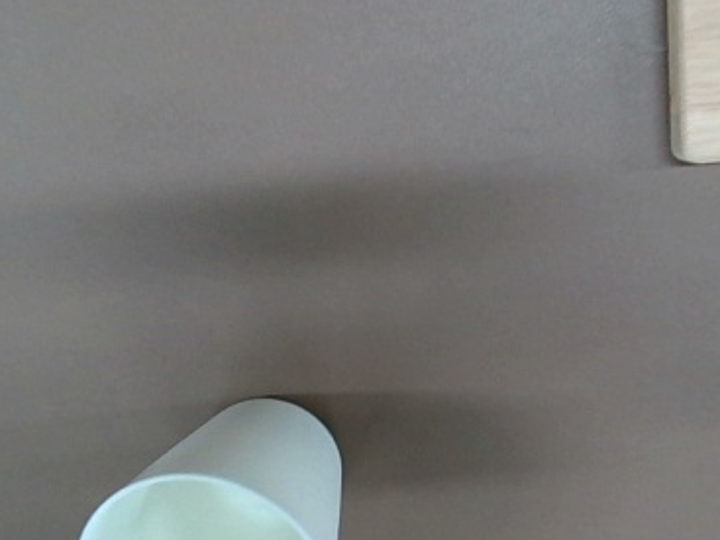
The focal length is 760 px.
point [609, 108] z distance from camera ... 25 cm
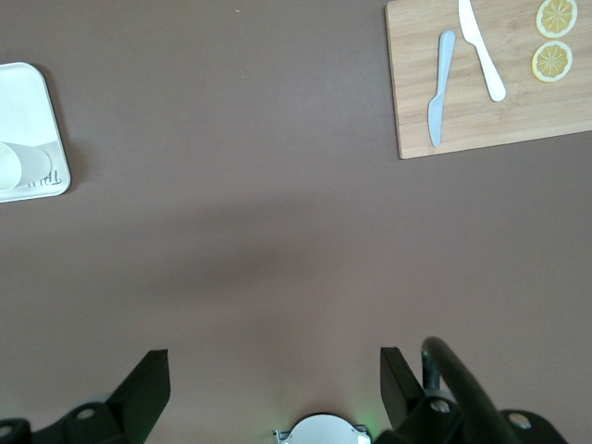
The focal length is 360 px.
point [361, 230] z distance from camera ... 63 cm
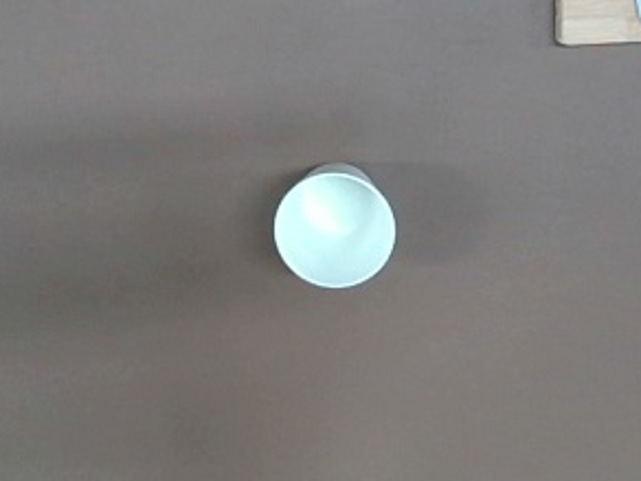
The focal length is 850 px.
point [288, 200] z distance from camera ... 55 cm
